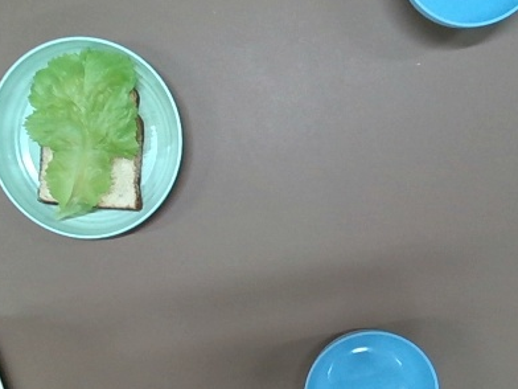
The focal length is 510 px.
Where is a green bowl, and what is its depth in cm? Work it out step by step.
Location: (13, 155)
Edge pixels: (84, 37), (84, 238)
Size in pixels = 238 - 37 = 201 px
True size ~ 20.0 cm
Distance = focal length * true size / size in pixels = 510 * 20.0 / 201 = 50.7 cm
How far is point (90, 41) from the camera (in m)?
0.498
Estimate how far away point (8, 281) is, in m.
0.565
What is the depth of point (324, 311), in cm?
55.7
